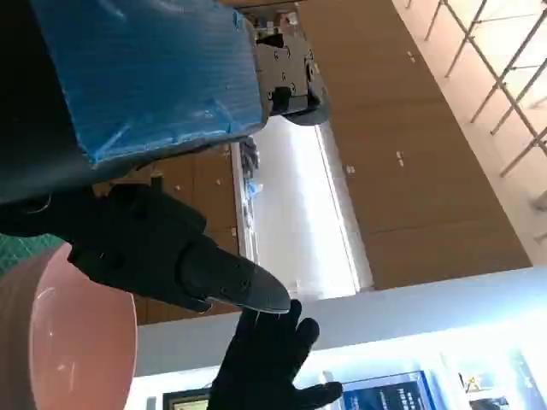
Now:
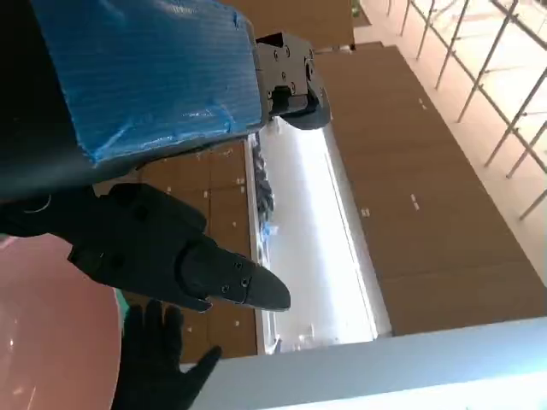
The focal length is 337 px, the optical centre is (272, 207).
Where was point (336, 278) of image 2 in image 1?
[321, 235]
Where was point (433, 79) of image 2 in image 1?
[423, 28]
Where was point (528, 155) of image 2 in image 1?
[514, 110]
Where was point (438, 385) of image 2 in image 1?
[415, 334]
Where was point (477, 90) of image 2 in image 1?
[467, 42]
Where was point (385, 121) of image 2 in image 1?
[372, 75]
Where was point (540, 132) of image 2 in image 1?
[527, 87]
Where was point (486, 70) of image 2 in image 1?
[479, 20]
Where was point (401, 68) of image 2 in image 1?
[391, 17]
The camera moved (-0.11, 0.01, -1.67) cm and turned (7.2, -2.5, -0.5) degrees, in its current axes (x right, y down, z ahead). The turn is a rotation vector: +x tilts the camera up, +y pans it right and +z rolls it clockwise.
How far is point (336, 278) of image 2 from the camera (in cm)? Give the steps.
Same point in image 1: (321, 235)
Lens distortion: small
Without the rotation = (321, 235) rotated by (-7.2, 2.5, 0.5) degrees = (337, 279)
Shift in x = 337 - 336 = 1 px, too small to triangulate
Estimated depth ≈ 191.1 cm
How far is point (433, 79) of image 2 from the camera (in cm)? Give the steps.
Same point in image 1: (423, 28)
Lens distortion: small
Without the rotation = (423, 28) rotated by (-7.2, 2.5, 0.5) degrees = (433, 78)
Shift in y = 78 - 79 = -1 px, too small to triangulate
Estimated depth ≈ 268.4 cm
